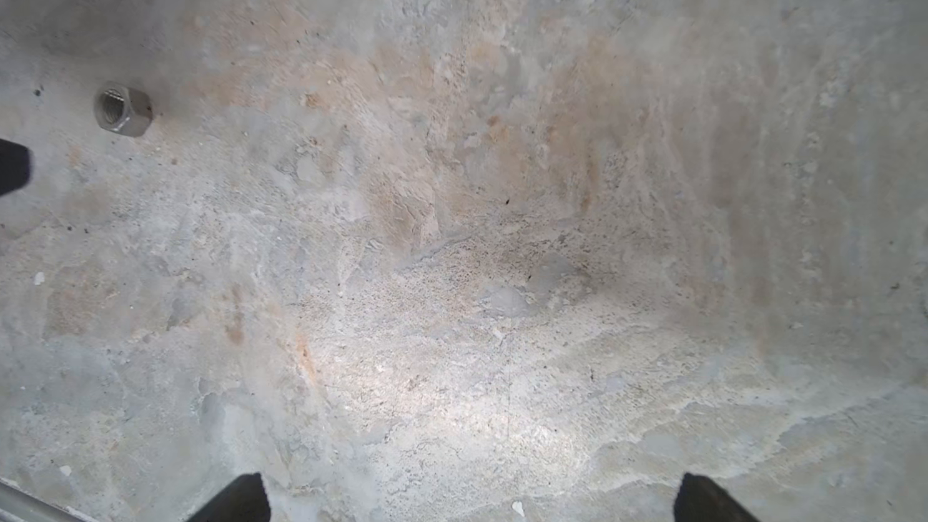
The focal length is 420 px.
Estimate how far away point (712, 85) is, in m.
0.178
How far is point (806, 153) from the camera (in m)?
0.172
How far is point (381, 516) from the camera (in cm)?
21.9
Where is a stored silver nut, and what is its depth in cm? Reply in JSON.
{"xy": [121, 104], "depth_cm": 22.9}
